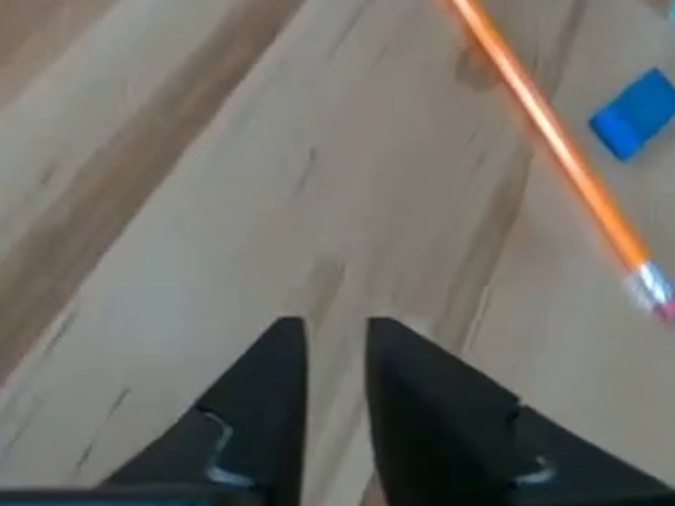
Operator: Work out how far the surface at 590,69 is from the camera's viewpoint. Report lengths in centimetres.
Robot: 28.9 cm
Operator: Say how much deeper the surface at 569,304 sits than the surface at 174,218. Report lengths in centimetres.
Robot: 5.1 cm
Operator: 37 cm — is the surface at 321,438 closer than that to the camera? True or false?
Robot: true
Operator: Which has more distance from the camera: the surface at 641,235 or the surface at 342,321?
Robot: the surface at 641,235
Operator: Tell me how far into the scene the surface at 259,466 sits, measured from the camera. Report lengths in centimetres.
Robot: 6.1 cm
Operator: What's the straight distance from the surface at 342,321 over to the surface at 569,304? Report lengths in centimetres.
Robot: 8.6 cm
